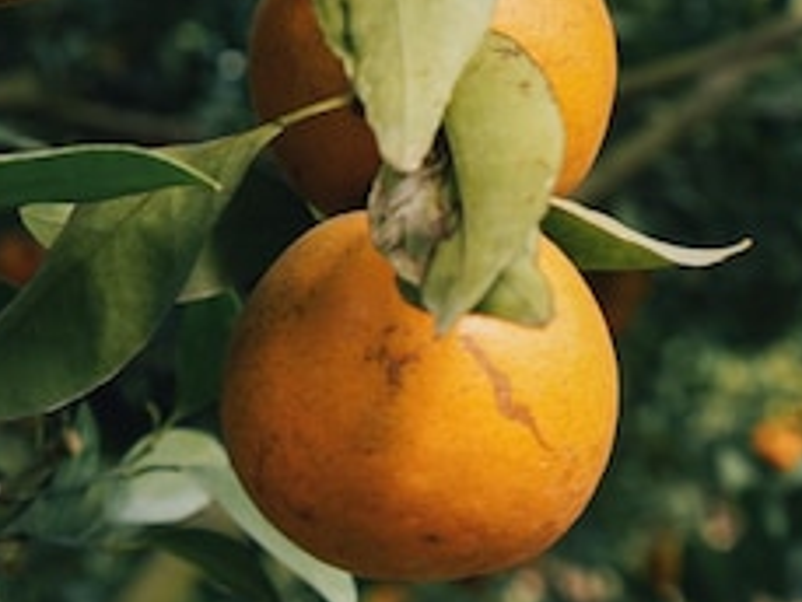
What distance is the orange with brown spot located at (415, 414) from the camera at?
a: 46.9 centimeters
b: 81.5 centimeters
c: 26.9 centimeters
a
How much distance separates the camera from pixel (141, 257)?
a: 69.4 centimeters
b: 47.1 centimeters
b
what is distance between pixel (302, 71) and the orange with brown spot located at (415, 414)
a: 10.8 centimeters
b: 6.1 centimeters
b
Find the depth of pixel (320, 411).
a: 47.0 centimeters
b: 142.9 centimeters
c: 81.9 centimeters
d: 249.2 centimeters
a
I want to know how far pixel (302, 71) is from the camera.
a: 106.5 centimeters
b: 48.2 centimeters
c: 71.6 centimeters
b
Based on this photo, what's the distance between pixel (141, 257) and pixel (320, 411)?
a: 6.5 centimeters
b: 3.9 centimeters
b
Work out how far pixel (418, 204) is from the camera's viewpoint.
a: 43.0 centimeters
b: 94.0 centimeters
a
